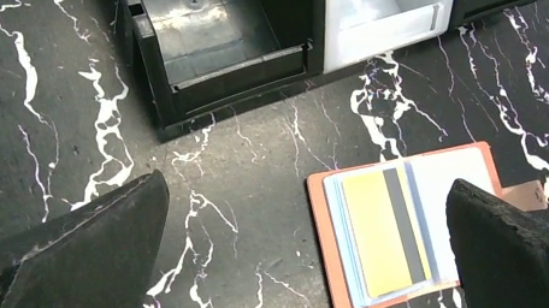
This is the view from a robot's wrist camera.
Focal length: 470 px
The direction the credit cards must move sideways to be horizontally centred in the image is left.
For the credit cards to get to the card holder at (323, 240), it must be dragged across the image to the left.
